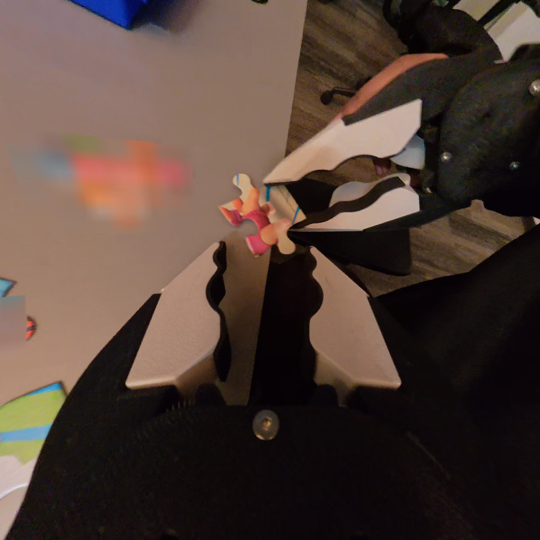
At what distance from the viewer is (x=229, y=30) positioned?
22.0 cm

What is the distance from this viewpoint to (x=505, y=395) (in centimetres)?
12.8

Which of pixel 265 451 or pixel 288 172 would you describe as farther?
pixel 288 172

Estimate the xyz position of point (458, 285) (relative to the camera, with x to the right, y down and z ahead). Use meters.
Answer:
(0.161, 0.014, 0.193)

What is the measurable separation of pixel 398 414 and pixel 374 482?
0.062ft

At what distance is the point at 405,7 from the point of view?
3.092 ft

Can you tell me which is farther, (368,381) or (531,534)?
(531,534)

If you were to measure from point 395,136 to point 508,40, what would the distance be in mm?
2940

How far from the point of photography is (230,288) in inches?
5.90

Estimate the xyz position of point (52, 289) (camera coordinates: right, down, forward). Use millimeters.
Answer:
(-112, 10, 117)

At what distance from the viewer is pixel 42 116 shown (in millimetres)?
139

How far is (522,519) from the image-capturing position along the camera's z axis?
0.335 ft

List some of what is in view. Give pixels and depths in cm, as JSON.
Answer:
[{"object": "grey table", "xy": [146, 87], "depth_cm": 16.9}]

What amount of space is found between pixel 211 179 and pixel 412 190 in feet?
0.469

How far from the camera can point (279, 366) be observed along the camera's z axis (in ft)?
0.502

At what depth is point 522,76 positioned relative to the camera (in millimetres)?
111

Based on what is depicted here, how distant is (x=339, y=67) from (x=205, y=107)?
6.268 ft

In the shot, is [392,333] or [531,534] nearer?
[392,333]
